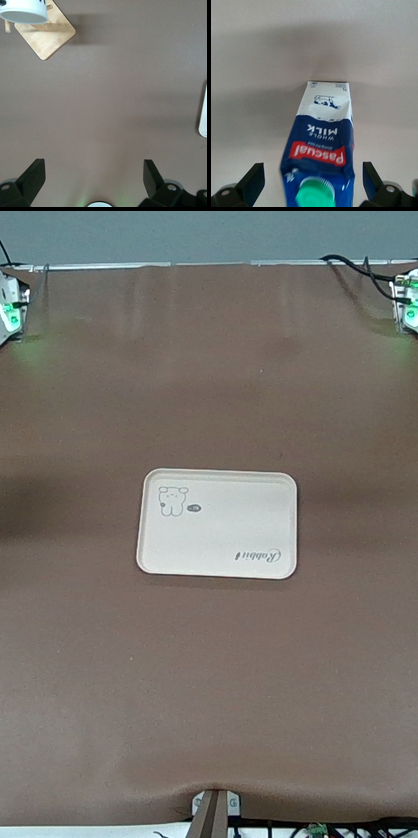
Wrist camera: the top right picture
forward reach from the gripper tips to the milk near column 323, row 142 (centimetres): 1.8
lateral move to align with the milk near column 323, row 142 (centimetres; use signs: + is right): 1.0
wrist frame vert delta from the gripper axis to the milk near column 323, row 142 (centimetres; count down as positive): -1.6
